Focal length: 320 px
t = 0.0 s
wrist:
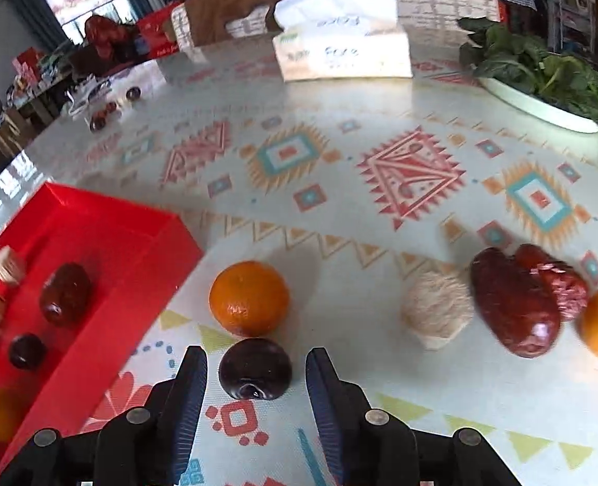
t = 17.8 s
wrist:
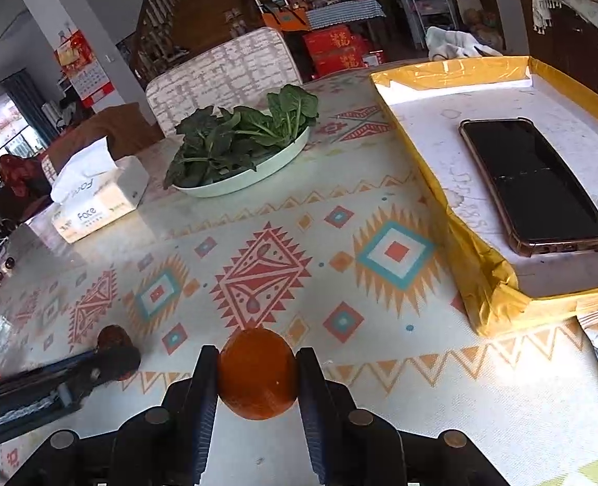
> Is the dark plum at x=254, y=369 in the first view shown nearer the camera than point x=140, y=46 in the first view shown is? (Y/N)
Y
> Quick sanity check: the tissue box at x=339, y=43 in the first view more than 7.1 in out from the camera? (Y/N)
Y
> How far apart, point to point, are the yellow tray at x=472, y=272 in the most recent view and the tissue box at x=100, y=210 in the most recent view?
Around 16.5 in.
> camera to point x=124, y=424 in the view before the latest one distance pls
2.4 in, roughly.
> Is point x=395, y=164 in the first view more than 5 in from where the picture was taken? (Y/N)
Y
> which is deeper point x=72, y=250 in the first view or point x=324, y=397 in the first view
I think point x=72, y=250 in the first view.
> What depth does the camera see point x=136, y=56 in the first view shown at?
Around 111.4 in.
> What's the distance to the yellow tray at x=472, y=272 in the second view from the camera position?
Somewhere near 5.0 in.
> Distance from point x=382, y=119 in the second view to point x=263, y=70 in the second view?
Around 21.4 in, point to point.
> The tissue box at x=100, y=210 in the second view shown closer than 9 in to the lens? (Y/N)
N
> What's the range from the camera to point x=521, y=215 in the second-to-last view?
Roughly 6.2 in.
